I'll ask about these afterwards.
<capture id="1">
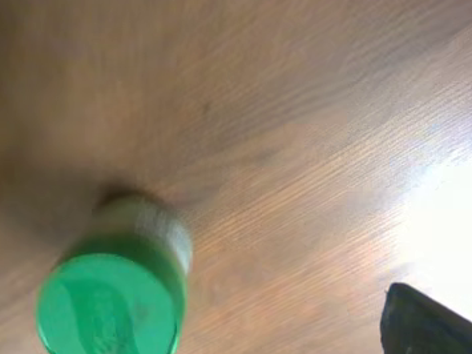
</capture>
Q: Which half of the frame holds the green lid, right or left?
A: left
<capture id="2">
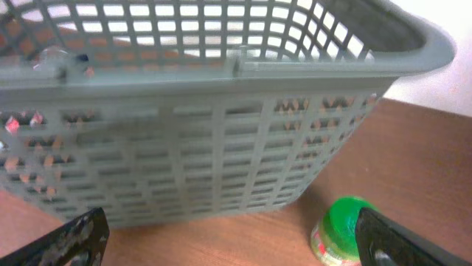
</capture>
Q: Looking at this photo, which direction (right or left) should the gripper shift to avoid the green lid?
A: left
